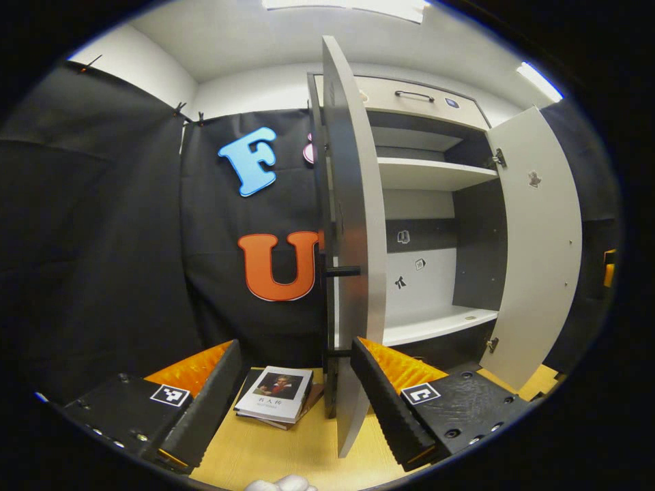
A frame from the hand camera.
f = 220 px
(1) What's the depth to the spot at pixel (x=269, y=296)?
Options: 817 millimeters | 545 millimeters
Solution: 817 millimeters
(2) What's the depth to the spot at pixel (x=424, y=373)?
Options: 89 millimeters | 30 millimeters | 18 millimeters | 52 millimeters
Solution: 89 millimeters
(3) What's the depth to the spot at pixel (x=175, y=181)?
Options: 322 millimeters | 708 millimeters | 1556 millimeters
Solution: 708 millimeters
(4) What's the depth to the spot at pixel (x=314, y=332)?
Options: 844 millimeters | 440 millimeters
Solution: 844 millimeters
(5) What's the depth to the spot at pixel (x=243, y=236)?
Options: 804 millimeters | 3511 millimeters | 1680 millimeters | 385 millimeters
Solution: 804 millimeters
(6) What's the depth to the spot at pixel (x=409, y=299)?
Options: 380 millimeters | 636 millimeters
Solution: 636 millimeters
